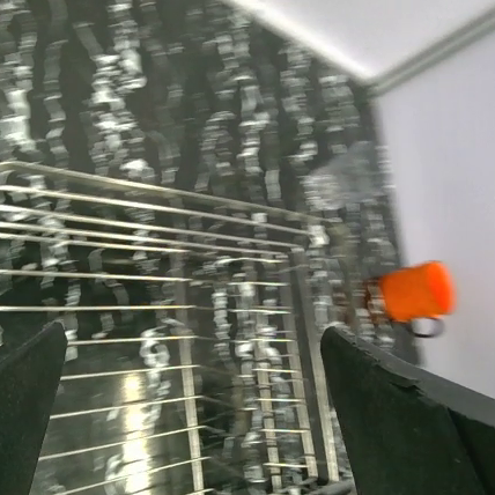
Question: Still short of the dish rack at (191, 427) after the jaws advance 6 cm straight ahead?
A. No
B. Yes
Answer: B

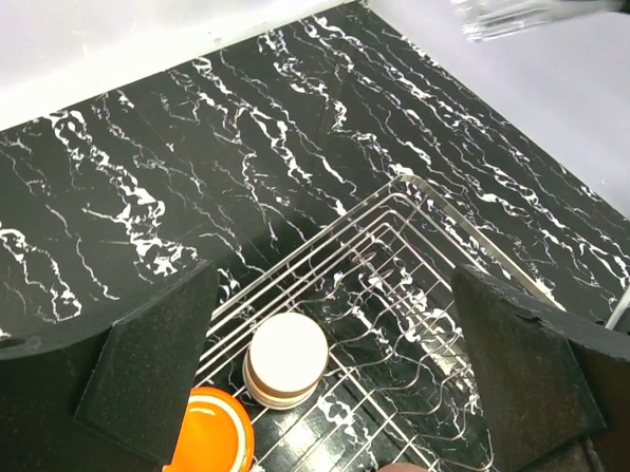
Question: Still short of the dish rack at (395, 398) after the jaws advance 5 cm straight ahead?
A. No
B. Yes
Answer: B

